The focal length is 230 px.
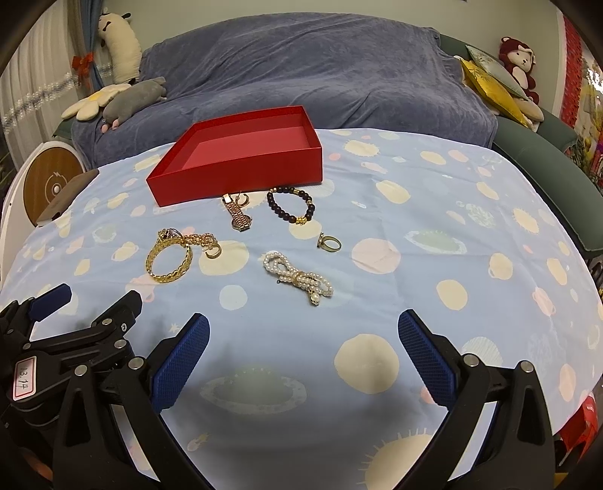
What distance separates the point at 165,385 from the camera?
0.197ft

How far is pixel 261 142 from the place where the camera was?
16.01 inches

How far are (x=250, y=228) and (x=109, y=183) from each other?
16.11 inches

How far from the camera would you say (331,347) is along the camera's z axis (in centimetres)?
15.7

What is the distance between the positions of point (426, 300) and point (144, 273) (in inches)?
11.10

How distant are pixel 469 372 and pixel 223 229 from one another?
9.94 inches

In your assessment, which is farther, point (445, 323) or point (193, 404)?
point (445, 323)

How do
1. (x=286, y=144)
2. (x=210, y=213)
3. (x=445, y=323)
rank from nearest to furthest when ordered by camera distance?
(x=445, y=323), (x=210, y=213), (x=286, y=144)

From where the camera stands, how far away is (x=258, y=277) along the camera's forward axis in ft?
0.671

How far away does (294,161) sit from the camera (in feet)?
0.880

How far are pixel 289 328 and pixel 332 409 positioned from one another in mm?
71

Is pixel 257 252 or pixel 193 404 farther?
pixel 257 252

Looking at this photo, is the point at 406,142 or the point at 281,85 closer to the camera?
the point at 406,142

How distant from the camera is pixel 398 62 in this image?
91.3cm

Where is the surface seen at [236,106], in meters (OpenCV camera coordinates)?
(-0.260, -0.548, 0.776)

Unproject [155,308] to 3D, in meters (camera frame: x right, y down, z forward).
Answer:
(-0.137, 0.059, 0.181)

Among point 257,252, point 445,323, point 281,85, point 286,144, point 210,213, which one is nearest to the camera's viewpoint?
point 445,323

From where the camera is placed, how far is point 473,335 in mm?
148

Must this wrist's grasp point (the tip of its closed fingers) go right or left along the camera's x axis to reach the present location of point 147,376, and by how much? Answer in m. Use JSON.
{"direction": "left", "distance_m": 0.055}

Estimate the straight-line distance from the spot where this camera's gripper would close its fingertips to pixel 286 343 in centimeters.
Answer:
5.1

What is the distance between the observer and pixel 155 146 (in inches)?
32.79

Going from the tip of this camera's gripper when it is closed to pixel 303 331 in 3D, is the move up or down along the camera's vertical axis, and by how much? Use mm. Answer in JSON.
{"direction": "down", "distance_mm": 29}

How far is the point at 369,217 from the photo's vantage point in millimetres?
253

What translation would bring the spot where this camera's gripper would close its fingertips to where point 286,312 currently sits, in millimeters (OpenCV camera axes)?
(-13, 17, 51)

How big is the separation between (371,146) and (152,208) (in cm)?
38.5

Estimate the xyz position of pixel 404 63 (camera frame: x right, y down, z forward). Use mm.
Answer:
(575, -1014, 908)

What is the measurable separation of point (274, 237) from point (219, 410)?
0.171 meters
